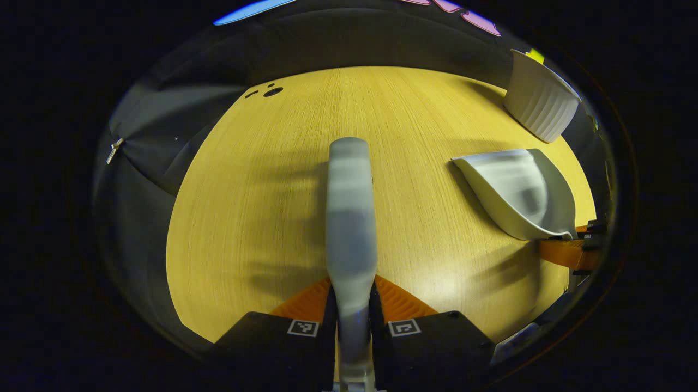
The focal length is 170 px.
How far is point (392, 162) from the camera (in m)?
0.229
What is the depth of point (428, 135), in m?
0.248
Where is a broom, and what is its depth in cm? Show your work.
Position in the image: (350, 218)
Edges: (326, 264), (377, 264)
Size in the image = 377 - 326 = 51 px
Physical size: about 3.4 cm
Depth = focal length * physical size / size in the image = 170 * 3.4 / 51 = 11.3 cm
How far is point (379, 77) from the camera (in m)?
0.361
